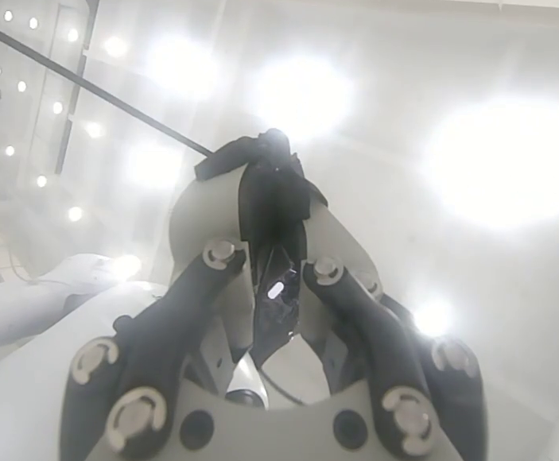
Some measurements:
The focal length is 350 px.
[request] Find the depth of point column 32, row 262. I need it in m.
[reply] 5.187 m
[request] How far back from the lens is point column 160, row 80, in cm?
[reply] 389.4 cm
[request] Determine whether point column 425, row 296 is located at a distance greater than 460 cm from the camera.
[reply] no
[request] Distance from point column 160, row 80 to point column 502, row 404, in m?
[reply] 4.194 m
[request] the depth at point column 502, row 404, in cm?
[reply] 231.4 cm
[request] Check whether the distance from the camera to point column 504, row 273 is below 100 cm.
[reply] no
